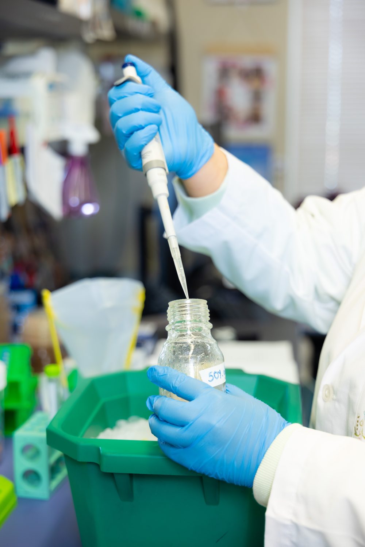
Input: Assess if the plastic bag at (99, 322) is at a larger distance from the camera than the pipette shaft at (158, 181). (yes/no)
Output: Yes
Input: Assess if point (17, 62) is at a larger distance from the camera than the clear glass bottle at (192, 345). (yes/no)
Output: Yes
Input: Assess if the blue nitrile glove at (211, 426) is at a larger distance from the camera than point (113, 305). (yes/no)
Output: No
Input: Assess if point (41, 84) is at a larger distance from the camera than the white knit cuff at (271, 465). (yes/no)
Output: Yes
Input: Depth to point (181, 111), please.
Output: Around 107.9 centimetres
